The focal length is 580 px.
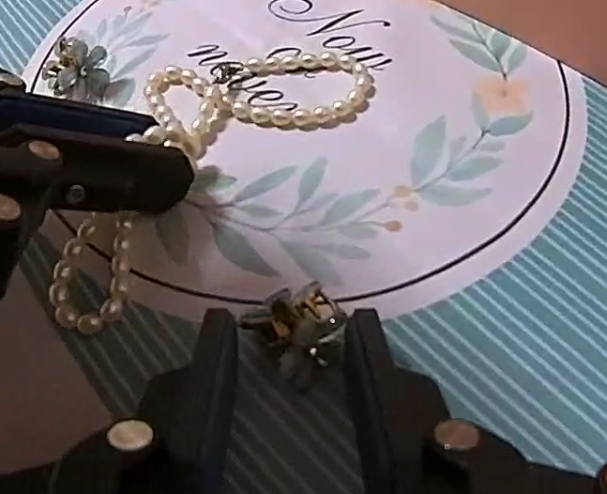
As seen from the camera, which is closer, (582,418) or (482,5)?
(582,418)

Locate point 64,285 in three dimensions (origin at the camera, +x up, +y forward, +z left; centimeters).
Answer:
(-1.1, 14.3, 6.3)

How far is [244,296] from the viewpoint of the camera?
0.142 metres

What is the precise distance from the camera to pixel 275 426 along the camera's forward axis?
4.85 inches

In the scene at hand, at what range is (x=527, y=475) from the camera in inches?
2.63

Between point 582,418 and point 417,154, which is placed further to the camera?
point 417,154

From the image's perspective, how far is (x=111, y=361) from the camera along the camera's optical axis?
133 millimetres

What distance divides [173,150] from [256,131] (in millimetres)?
33

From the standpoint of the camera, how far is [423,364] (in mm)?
130

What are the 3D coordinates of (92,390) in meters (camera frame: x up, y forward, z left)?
(-0.035, 0.128, 0.050)

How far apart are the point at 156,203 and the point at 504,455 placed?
11.0 cm

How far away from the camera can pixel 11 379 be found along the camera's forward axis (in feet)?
0.422

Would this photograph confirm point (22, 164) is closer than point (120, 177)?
Yes

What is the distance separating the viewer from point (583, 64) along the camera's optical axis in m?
0.179

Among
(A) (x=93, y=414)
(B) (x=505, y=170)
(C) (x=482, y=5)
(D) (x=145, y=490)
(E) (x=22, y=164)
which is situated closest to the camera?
(D) (x=145, y=490)

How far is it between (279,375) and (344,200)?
52 mm

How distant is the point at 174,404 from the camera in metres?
0.084

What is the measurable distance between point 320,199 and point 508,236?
0.052 metres

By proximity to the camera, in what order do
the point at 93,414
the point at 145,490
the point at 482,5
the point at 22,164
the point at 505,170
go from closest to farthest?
the point at 145,490 → the point at 22,164 → the point at 93,414 → the point at 505,170 → the point at 482,5

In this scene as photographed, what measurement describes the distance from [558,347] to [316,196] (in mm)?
76

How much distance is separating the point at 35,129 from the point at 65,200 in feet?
0.059

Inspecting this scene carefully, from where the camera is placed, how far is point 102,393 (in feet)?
0.420

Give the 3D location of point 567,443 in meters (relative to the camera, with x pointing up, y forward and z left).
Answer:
(-0.047, 0.117, -0.060)
